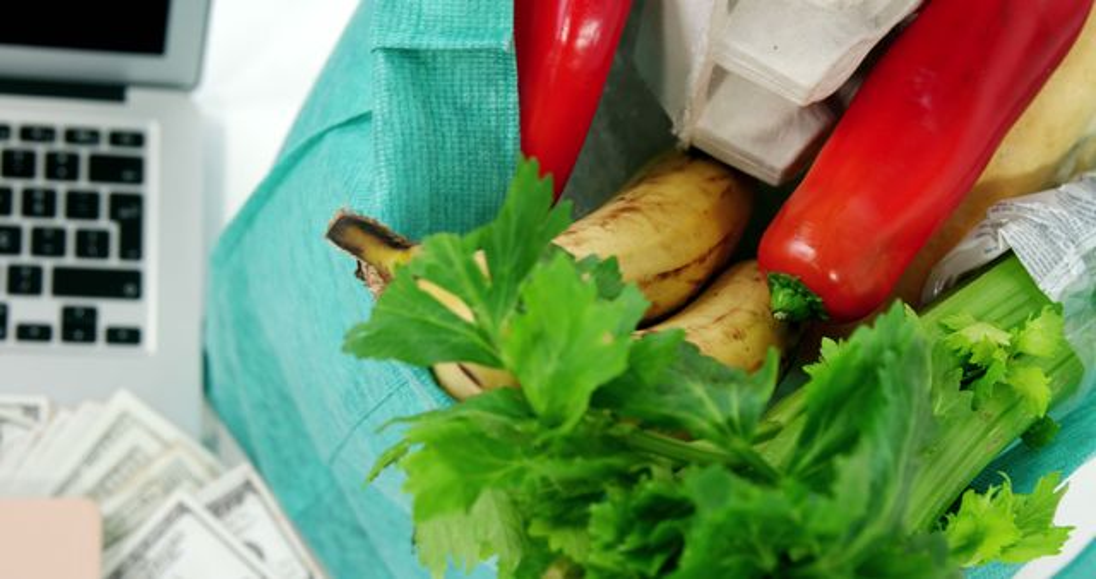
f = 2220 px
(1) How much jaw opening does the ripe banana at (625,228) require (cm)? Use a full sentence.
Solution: The estimated width of the ripe banana at (625,228) is 4.4 cm.
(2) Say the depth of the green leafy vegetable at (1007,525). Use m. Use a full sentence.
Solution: Relative to the camera, the green leafy vegetable at (1007,525) sits at a depth of 0.732 m.
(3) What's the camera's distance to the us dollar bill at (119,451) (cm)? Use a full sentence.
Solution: The us dollar bill at (119,451) lies at roughly 108.3 cm from the camera.
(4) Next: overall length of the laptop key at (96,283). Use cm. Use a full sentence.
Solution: Measured end to end, the laptop key at (96,283) is approximately 4.2 cm.
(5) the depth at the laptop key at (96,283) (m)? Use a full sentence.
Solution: The z-distance from the camera to the laptop key at (96,283) is 1.084 m.
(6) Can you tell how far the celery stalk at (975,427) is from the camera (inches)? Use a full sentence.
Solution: From the viewpoint of this photo, the celery stalk at (975,427) is 30.1 in away.
